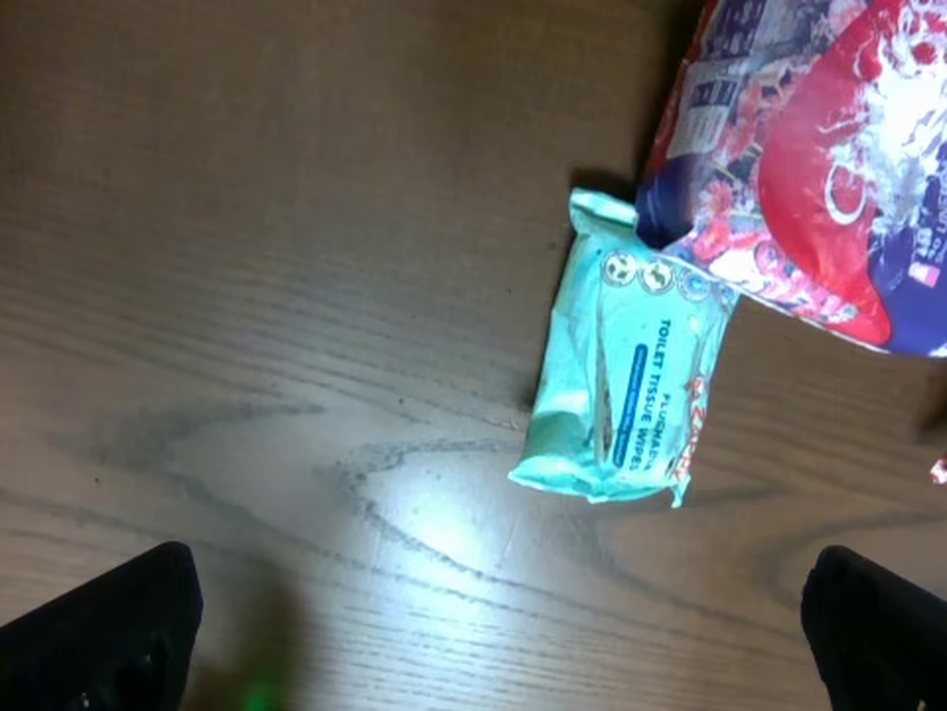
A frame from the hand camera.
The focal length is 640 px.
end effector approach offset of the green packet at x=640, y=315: 159 millimeters.
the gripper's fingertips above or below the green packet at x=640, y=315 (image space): Below.
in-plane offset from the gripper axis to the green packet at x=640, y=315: 55 millimeters right, then 23 millimeters down.
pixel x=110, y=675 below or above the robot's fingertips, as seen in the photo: Below.
